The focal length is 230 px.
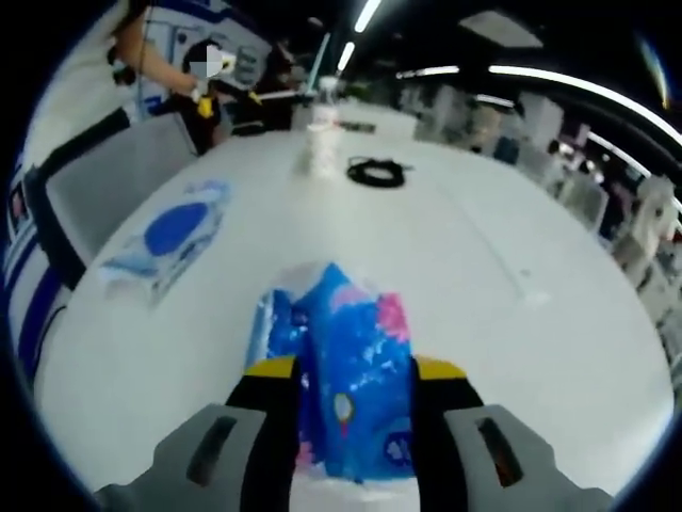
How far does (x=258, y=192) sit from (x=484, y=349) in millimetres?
329

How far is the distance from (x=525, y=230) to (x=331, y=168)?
362mm

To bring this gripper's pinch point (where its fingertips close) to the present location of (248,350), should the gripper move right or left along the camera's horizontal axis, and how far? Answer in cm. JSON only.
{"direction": "left", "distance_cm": 7.9}

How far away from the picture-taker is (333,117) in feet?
1.247

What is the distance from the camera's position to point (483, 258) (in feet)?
0.760

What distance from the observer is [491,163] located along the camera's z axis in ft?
2.318

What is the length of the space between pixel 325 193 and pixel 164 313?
25.1 cm

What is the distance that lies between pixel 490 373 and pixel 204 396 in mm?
196

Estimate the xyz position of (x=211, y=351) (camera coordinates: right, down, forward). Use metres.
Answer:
(-0.096, 0.063, 0.123)

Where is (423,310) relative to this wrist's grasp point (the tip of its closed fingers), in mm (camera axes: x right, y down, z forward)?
(45, -14, 43)

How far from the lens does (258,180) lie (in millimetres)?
332

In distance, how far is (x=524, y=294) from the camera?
0.192 meters

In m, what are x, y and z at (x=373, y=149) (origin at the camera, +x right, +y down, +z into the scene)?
(0.054, -0.283, 0.539)

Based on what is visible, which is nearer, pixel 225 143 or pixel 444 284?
pixel 444 284

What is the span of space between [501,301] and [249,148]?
61.2 centimetres

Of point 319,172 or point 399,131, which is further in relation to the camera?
point 399,131

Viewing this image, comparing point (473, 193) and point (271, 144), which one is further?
point (271, 144)

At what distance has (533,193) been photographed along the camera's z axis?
52.1 centimetres

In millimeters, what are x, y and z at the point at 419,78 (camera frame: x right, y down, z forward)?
(1473, -3984, 3661)

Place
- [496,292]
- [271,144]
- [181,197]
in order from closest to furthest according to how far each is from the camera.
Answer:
[496,292] < [181,197] < [271,144]

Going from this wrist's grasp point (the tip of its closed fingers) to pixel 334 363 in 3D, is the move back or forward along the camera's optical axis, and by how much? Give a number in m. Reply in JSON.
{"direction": "back", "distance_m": 0.020}

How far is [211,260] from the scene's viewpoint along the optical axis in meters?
0.187

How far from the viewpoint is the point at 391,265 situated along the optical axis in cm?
20.8

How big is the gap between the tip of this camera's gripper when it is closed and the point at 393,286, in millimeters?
73

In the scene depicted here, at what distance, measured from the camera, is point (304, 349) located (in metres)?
0.128

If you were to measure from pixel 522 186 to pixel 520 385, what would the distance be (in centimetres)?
69.7

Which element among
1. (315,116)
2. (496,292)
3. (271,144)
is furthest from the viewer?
(271,144)
